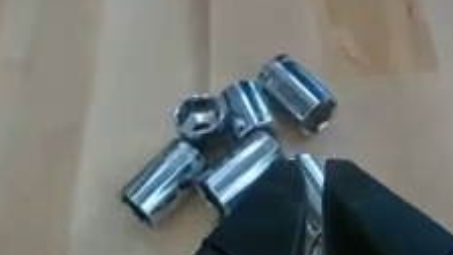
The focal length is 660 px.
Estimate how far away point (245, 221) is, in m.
0.08
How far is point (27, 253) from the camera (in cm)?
20.8
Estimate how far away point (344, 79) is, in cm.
24.6
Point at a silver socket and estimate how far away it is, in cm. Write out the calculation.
Location: (154, 191)
Opposite edges: (134, 213), (197, 150)
Apparent span = sqrt((197 - 134)^2 + (213 - 150)^2) = 89 px
Actual span: about 2.8 cm
Depth = focal length * actual span / apparent span = 660 * 2.8 / 89 = 20.8 cm
